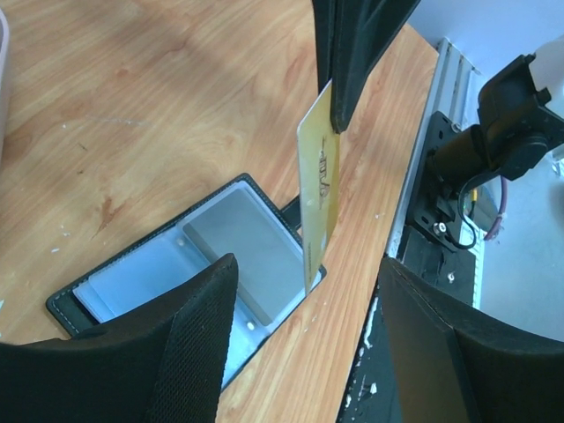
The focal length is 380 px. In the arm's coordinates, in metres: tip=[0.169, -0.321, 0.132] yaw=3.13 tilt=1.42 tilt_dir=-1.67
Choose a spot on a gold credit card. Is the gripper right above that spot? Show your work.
Gold credit card: at (318, 140)
Where the gripper would land: (210, 326)
Gap right in the image ≈ -0.014 m, ignoring height (the point only appears right of the landing spot because of the viewpoint)
Gap up in the image ≈ 0.034 m
Image right, in the arm's axes = (cos(yaw), sin(yaw)) = (cos(3.13), sin(3.13)) = (-1.000, 0.012)
Image up, in the arm's axes = (-sin(yaw), cos(yaw)) = (-0.012, -1.000)
Move = gap right × image right + gap up × image up = -0.014 × (-1.000, 0.012) + 0.034 × (-0.012, -1.000) = (0.014, -0.034) m
Target = tip + move = (0.169, -0.321) + (0.014, -0.034) = (0.183, -0.355) m
Length of the move = √(0.014² + (-0.034)²) = 0.037 m
Lined up (within 0.02 m)? 0.037 ≥ 0.02, so no
